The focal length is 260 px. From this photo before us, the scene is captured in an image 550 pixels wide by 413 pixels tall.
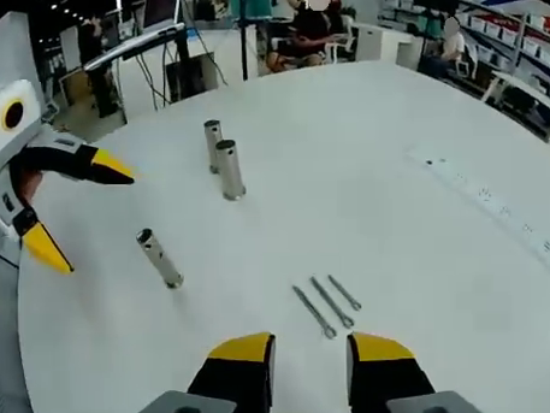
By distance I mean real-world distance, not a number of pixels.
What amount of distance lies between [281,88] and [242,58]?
1.37m

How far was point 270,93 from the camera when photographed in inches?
20.12

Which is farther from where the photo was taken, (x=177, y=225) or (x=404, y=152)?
(x=404, y=152)

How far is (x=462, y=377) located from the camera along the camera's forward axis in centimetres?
12.3

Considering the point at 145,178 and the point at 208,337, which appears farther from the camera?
the point at 145,178

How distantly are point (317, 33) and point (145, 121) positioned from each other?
2.09 metres

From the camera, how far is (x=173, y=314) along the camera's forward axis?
18.4 cm

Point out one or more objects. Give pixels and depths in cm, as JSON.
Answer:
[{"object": "cotter pins", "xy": [329, 302], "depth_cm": 18.6}]

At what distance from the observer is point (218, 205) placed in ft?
0.89

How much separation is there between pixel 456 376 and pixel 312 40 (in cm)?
244.2

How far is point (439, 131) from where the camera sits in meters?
0.39

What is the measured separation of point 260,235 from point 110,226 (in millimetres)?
185

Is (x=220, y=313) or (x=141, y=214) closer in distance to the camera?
(x=220, y=313)

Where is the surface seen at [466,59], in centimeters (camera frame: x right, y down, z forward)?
(290.4, -240.4, 266.0)

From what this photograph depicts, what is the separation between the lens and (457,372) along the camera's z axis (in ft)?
0.42

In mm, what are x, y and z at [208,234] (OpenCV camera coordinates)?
(-65, 26, 243)

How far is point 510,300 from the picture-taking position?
6.22 inches

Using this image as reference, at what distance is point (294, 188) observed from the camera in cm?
28.5
